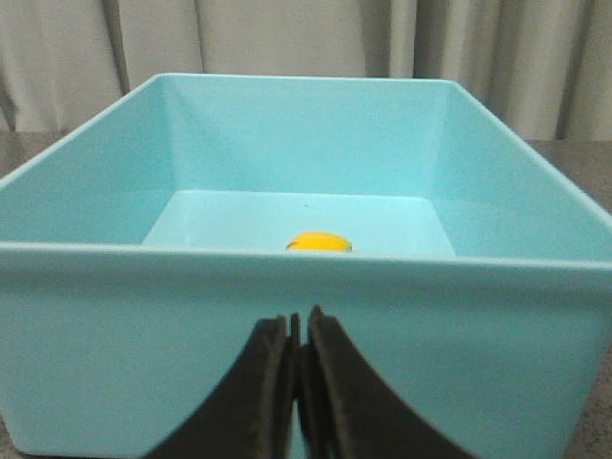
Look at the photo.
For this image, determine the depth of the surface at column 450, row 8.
63.8 cm.
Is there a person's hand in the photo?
No, none in view
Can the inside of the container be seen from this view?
Yes, part of its inside is visible over the front edge.
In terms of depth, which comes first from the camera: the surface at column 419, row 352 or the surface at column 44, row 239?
The surface at column 419, row 352.
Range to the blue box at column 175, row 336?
20.0 cm.
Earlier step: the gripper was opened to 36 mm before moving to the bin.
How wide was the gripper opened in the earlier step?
36 mm
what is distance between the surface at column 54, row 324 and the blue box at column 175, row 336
4.1 cm.
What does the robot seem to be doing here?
Reaching toward an open bin
